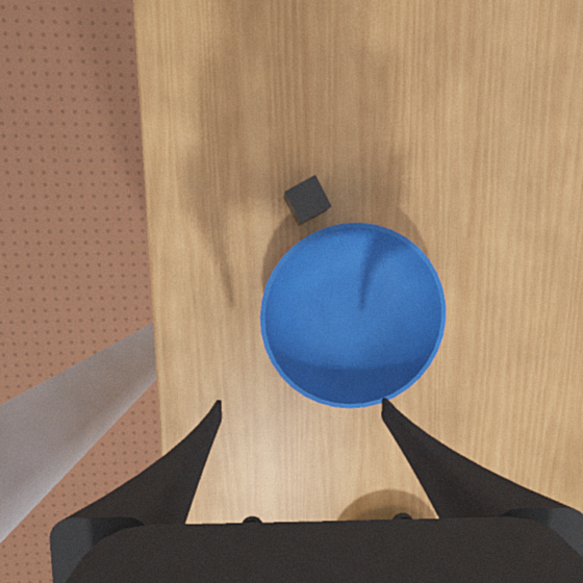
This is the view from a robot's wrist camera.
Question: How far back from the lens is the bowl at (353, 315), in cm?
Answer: 22.3

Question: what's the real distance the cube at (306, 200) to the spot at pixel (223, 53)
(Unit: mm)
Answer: 111

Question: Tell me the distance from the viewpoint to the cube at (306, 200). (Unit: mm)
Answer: 196

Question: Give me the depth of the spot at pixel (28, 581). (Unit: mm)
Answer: 1091

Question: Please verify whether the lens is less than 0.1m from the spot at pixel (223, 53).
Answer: Nope.

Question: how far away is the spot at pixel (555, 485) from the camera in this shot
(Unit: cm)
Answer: 25.2

